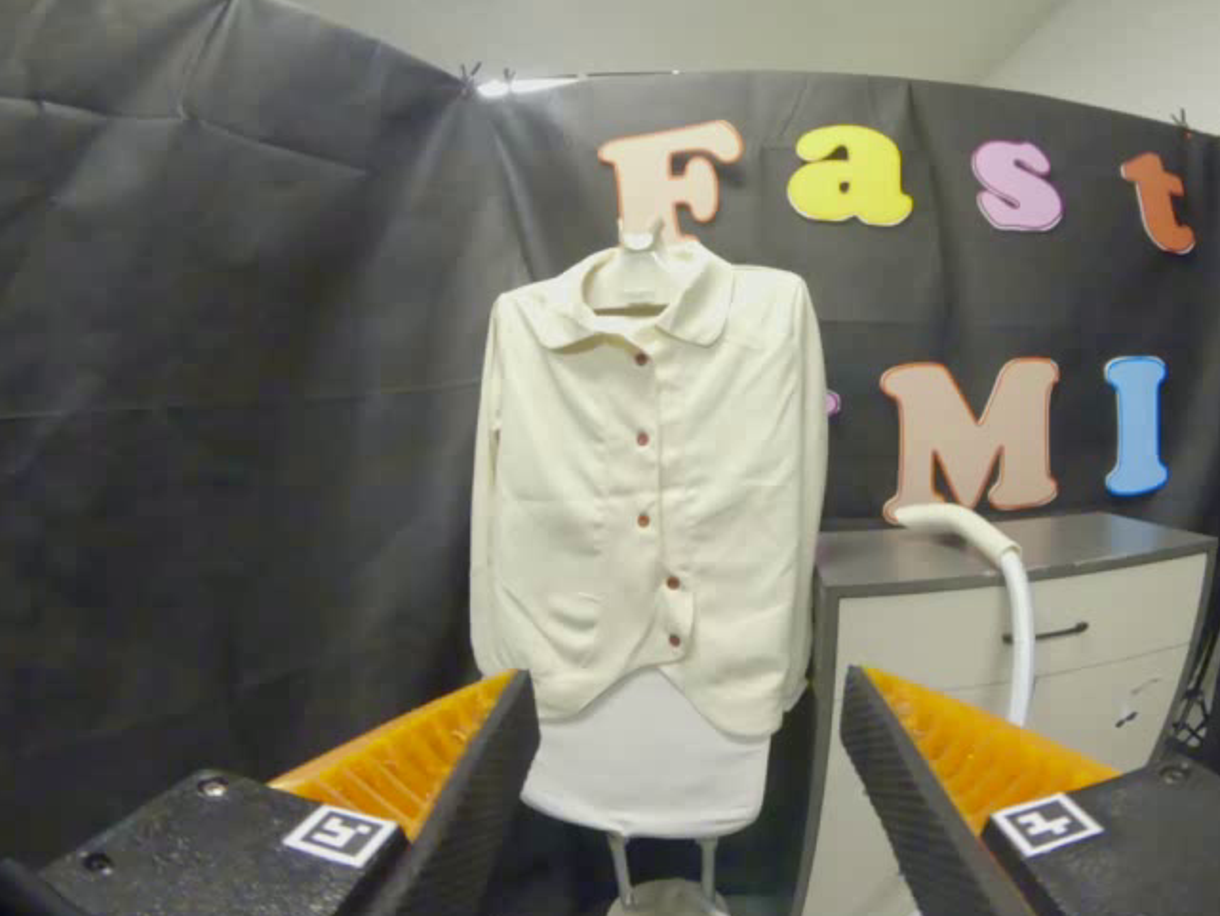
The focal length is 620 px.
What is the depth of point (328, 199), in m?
0.699
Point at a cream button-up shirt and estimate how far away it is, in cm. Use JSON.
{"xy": [655, 416], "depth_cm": 71.1}
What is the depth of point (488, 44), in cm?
195.1
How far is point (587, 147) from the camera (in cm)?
107.1
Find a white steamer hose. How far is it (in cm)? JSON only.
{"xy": [925, 517], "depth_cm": 80.1}
